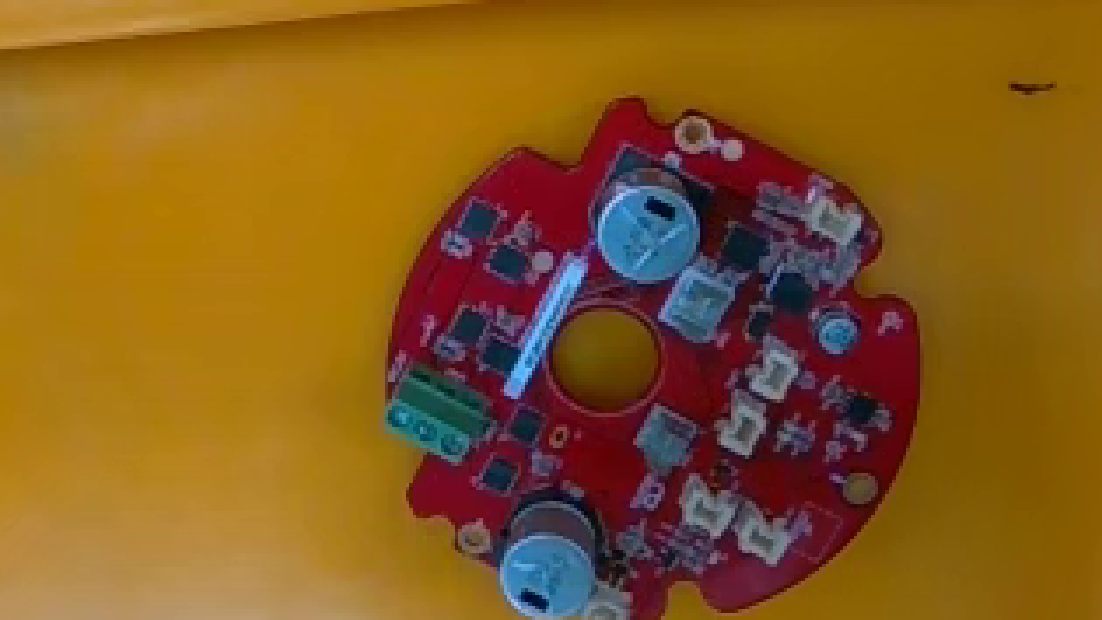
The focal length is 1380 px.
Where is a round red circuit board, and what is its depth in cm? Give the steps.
Position in the image: (648, 362)
Edges: (462, 194), (842, 546)
Size in pixels = √((842 - 462)² + (546 - 194)²) = 518 px
Physical size ≈ 9.3 cm
Distance = focal length × physical size / size in pixels = 1380 × 9.3 / 518 = 24.8 cm
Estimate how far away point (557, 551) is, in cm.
23.5
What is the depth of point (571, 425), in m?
0.246
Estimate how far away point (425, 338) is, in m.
0.245
